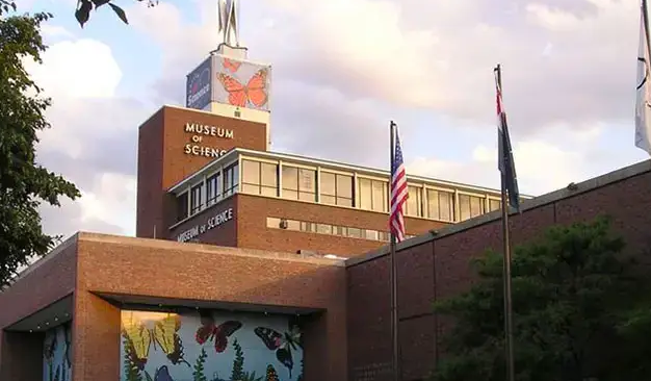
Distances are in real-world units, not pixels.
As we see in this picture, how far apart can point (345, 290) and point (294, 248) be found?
2143cm

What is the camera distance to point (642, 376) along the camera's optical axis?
2434 centimetres

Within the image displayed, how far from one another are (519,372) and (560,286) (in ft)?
8.29

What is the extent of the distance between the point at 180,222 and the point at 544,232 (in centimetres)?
4947

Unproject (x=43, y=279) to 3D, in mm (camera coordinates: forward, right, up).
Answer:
(45121, -12404, -3906)

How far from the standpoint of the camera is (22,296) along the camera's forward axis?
48620 millimetres

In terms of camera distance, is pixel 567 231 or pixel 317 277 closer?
pixel 567 231

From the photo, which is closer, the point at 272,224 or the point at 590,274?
the point at 590,274

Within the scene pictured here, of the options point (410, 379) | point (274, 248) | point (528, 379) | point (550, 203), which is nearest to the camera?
point (528, 379)

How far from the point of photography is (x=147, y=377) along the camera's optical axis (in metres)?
42.7

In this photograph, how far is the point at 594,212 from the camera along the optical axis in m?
31.6

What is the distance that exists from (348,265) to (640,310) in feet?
76.4

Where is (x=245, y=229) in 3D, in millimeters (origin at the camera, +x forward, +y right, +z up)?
(66059, -5117, -2508)

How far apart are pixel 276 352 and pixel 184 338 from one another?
14.8ft

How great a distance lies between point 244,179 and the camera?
220ft

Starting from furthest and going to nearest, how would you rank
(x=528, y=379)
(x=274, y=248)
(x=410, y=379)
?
(x=274, y=248), (x=410, y=379), (x=528, y=379)

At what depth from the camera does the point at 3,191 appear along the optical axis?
55.6 feet

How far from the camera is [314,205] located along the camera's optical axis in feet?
225

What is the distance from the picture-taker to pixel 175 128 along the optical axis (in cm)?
7933

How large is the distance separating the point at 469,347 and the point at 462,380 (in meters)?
1.37

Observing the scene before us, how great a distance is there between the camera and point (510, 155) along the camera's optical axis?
25.8 meters

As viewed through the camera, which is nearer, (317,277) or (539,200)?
(539,200)

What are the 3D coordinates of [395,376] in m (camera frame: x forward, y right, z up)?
(30.88, 2.11, -5.58)
